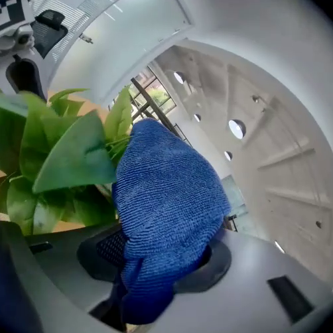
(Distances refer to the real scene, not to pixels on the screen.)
straight-line distance the spot at [220, 88] to the spot at [201, 152]	3.09 m.
the spot at [201, 152] depth	5.22 m.
the spot at [231, 156] distance from lens	4.36 m.
the spot at [228, 114] depth beyond the spot at [239, 103]	0.93 m.
line length the spot at [114, 81] to the spot at [102, 95]	0.33 m.
the spot at [220, 88] observed depth	2.83 m.
the spot at [114, 81] observed depth	1.24 m.
